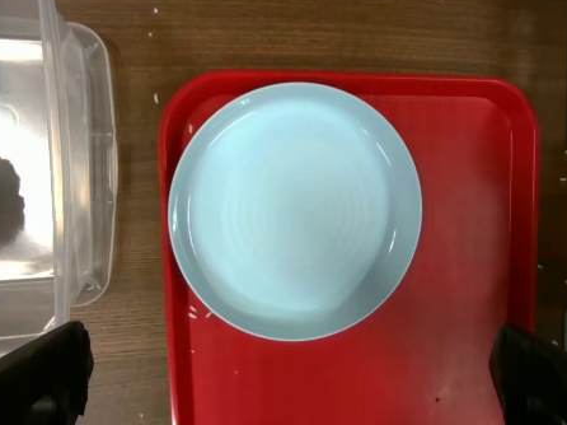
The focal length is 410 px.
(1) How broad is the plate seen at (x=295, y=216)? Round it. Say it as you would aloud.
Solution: Eighteen centimetres.
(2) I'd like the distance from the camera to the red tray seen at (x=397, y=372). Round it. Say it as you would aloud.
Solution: Thirty-four centimetres.
